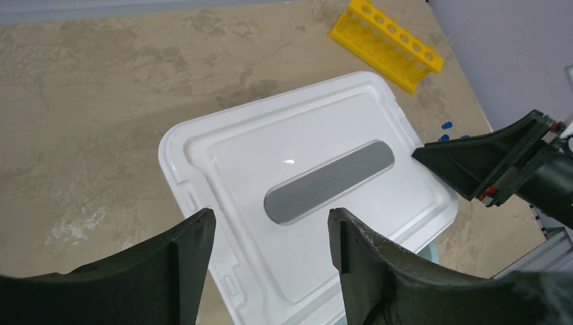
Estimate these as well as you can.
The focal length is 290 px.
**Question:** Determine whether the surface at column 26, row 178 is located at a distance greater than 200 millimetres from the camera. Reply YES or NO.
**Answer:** YES

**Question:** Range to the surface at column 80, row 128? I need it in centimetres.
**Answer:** 44.2 centimetres, roughly.

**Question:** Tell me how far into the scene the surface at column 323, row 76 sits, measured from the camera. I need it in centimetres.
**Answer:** The depth is 60.6 centimetres.

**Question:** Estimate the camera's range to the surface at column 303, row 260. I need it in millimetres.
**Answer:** Around 246 millimetres.

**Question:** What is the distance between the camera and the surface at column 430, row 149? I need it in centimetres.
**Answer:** The depth is 33.2 centimetres.

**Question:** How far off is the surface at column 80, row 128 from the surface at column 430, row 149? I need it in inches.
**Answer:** It comes to 19.6 inches.

